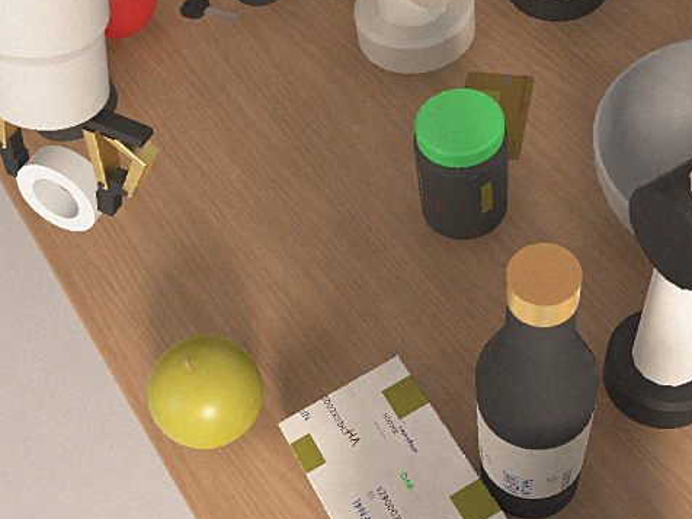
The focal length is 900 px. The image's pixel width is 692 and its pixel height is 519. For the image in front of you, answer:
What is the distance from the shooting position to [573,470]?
485 mm

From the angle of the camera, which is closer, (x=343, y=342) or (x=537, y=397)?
(x=537, y=397)

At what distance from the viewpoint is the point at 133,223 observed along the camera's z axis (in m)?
0.71

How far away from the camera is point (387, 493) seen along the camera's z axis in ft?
1.71

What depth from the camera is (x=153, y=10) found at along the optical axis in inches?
31.65

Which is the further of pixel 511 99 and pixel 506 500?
pixel 511 99

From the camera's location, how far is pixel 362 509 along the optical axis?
1.699ft

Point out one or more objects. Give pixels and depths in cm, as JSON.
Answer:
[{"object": "box", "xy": [407, 492], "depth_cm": 51.9}, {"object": "bottle", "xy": [537, 387], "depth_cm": 40.3}, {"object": "jar", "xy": [461, 163], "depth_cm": 57.7}]

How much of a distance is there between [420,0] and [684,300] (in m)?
0.33

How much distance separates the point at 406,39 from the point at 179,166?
0.21 meters

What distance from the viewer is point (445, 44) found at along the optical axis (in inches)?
28.51

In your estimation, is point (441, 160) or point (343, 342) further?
point (343, 342)

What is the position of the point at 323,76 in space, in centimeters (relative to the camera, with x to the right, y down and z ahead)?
(-1.9, -15.3, 76.2)

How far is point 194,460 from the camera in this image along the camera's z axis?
0.59 m

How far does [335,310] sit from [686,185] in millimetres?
294

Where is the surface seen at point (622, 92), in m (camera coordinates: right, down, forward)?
(0.192, -0.115, 0.624)

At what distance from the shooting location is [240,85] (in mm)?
770

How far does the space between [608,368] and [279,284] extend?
239mm
